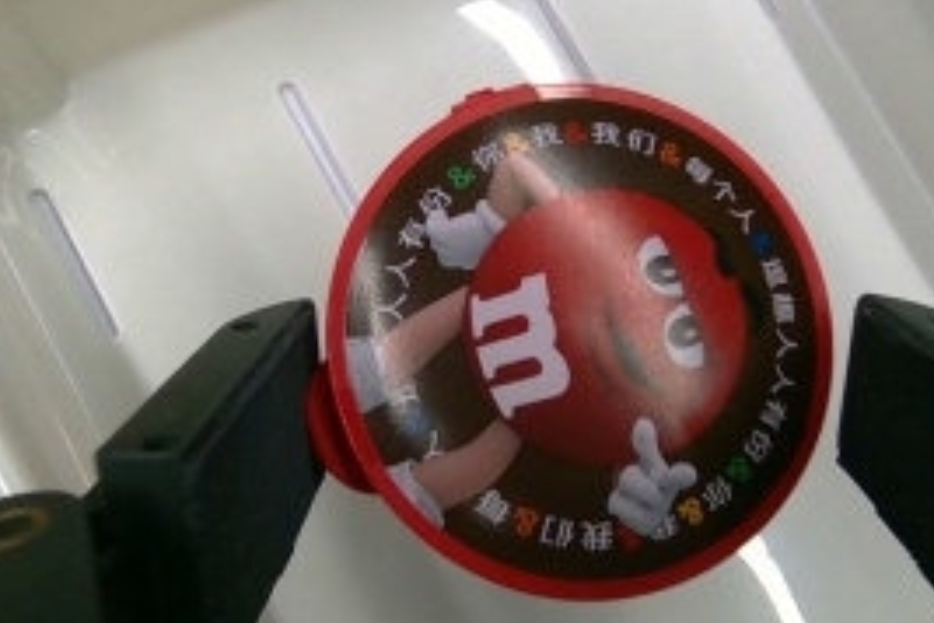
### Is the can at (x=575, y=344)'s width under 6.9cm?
Yes.

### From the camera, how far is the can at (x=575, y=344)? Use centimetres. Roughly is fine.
About 8cm.

